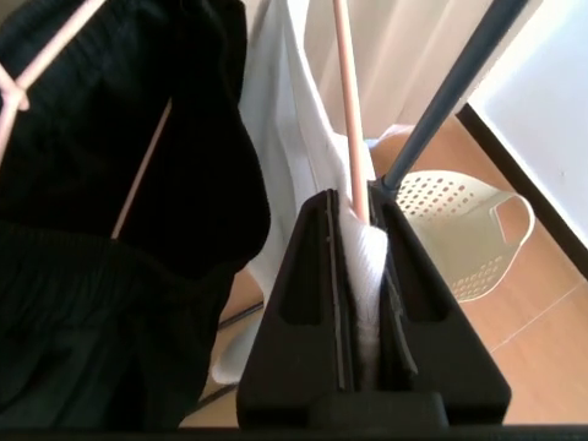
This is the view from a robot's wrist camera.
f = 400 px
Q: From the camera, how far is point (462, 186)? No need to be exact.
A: 112 cm
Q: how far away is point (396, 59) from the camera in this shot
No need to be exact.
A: 103 cm
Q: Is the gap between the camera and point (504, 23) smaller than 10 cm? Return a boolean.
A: False
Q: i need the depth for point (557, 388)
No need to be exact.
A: 115 cm
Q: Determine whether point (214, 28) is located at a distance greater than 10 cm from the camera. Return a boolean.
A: True
